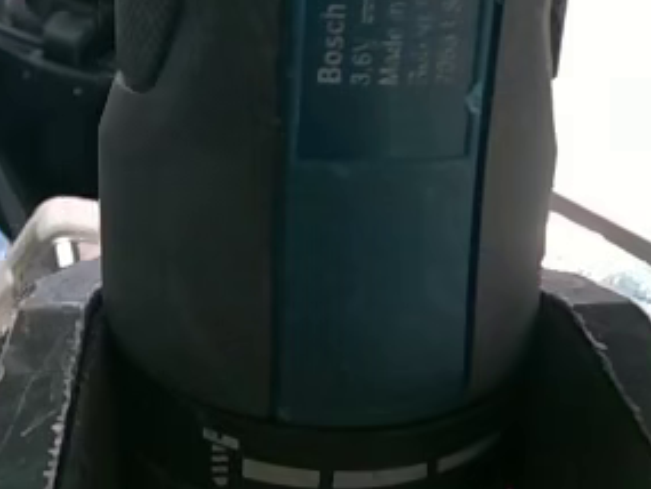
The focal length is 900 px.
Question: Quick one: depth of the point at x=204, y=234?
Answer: 6.6 cm, roughly.

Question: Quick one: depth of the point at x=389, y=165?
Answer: 6.3 cm, roughly.

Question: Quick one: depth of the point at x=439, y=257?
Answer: 6.7 cm, roughly.

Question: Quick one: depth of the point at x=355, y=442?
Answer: 7.1 cm, roughly.

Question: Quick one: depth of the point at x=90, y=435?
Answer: 6.9 cm, roughly.

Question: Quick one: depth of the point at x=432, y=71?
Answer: 6.2 cm, roughly.

